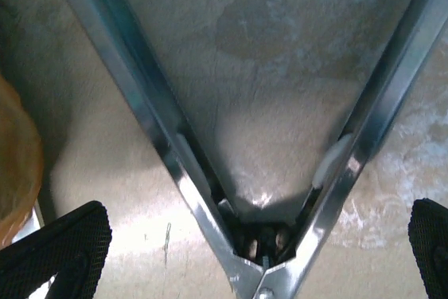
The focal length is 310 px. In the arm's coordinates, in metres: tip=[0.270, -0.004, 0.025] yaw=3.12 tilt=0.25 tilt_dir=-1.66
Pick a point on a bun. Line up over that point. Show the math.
Bun: at (15, 152)
Spot straight below the gripper: (258, 185)
Offset right in the picture ≈ -0.067 m
Offset up in the picture ≈ 0.024 m
Picture right, in the arm's axes = (cos(yaw), sin(yaw)) = (cos(3.12), sin(3.12)) = (-1.000, 0.022)
Picture up, in the arm's axes = (-sin(yaw), cos(yaw)) = (-0.022, -1.000)
Move = offset right · picture right + offset up · picture up = -0.067 · (-1.000, 0.022) + 0.024 · (-0.022, -1.000) = (0.066, -0.025) m
New position = tip + move = (0.270, -0.004) + (0.066, -0.025) = (0.336, -0.029) m
Distance to move = √(0.066² + (-0.025)²) = 0.071 m
Lined up already (within 0.02 m)? 0.071 ≥ 0.02, so no
